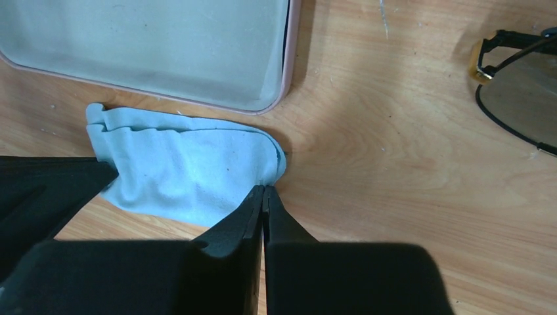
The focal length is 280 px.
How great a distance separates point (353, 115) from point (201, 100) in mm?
68

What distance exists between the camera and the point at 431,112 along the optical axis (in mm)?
110

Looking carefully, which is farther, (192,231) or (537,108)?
(192,231)

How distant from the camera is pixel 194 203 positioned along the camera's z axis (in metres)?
0.168

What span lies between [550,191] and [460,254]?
1.78 inches

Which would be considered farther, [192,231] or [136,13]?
[192,231]

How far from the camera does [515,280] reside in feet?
0.426

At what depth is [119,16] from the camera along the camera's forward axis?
13.1cm

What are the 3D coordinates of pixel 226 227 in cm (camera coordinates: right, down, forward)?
(-1.6, 2.3, 9.0)

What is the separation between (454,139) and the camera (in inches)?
4.39

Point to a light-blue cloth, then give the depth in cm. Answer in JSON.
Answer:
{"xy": [184, 174], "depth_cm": 16.3}

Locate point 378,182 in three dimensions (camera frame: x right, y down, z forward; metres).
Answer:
(0.047, 0.012, 0.130)

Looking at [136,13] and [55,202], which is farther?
[55,202]

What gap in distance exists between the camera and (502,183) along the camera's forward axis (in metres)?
0.113

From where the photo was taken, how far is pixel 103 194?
0.187 m

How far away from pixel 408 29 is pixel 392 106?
0.029 meters

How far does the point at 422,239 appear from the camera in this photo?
136 millimetres

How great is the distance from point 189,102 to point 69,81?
0.086 m
